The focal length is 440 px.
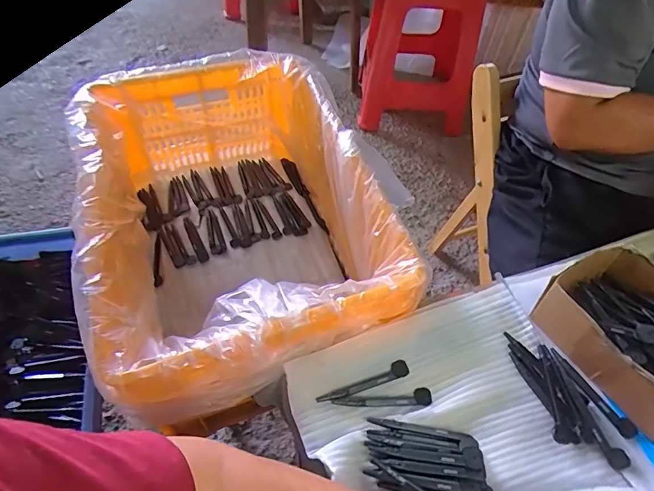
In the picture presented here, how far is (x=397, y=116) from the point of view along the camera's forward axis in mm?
1430

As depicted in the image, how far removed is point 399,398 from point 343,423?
6.0 cm

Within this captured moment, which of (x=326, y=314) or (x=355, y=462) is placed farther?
(x=326, y=314)

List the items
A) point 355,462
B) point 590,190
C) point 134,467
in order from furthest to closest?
point 590,190 > point 355,462 > point 134,467

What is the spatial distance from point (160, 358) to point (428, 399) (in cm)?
26.0

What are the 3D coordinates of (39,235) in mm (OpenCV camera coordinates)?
(-437, -15, 669)

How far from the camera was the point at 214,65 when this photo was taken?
657 mm

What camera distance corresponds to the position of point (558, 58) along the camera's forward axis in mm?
579

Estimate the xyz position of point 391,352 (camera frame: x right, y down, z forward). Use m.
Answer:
(0.066, 0.110, 0.451)

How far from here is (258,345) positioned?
1.374ft

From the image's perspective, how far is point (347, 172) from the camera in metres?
0.588

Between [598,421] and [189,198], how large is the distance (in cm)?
63.9

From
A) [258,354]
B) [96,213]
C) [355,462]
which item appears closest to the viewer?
[355,462]

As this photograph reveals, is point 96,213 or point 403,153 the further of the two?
point 403,153

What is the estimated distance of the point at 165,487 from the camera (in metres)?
0.239

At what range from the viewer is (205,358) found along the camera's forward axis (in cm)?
41.3

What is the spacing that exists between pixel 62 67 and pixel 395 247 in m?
1.211

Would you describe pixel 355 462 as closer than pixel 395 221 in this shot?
Yes

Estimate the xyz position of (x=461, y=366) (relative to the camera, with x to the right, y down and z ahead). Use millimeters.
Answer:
(138, 125, 452)

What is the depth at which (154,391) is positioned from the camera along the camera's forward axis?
1.348 feet

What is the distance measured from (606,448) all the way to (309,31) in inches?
62.54

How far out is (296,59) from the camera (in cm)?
66.3

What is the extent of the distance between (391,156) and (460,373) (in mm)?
1028
